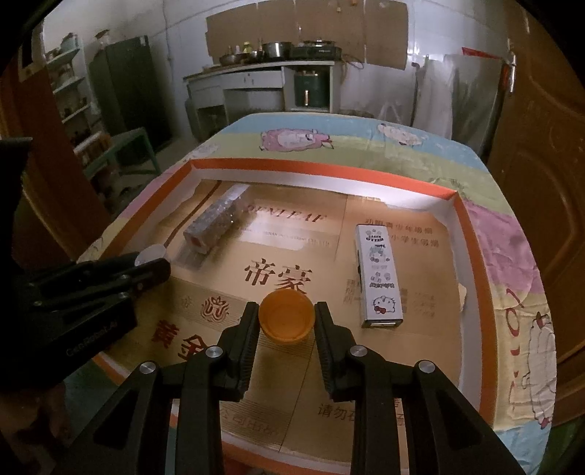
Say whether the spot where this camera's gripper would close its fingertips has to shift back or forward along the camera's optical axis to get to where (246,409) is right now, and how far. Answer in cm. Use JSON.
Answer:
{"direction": "back", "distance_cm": 2.4}

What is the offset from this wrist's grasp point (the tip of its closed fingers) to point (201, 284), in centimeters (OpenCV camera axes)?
(-6.7, -1.1, 3.3)

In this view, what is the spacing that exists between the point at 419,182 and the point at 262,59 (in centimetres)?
162.9

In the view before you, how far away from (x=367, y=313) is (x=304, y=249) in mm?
72

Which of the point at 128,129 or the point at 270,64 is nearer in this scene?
the point at 270,64

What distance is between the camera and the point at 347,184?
0.210 m

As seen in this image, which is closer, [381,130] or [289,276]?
[289,276]

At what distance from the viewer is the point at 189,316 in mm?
146

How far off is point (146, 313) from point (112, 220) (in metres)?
0.198

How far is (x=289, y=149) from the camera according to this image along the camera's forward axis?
30.6 centimetres

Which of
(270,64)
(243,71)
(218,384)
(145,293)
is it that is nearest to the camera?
(218,384)

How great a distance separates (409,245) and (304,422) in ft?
0.501

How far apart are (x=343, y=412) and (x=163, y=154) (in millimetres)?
2583

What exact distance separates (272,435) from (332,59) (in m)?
1.624

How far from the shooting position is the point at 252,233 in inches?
7.52

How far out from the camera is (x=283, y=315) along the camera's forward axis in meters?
0.113

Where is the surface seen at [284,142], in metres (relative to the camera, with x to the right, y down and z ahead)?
(-0.005, -0.170, 0.327)

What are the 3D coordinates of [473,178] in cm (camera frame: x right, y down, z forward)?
(29.2, -11.3, 25.2)

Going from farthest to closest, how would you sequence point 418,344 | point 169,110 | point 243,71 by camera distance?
point 169,110, point 243,71, point 418,344

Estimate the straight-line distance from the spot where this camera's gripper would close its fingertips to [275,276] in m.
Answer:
0.038

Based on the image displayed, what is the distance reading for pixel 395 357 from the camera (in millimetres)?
116

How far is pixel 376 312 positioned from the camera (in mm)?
124

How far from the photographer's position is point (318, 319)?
0.100m

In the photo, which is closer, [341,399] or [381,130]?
[341,399]

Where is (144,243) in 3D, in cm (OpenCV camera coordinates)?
(-14.5, -0.7, 19.7)

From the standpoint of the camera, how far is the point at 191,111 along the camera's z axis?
1.744 meters

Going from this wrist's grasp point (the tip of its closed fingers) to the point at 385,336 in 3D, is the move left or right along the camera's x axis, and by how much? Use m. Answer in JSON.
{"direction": "right", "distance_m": 0.060}
